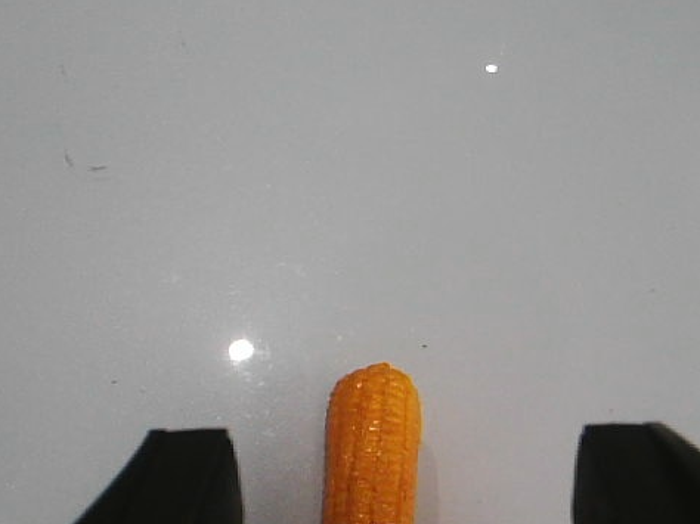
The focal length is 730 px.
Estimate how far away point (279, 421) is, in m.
0.368
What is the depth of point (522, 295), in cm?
41.4
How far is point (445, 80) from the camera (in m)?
0.525
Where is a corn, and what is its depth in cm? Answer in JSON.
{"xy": [372, 517], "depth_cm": 29.8}
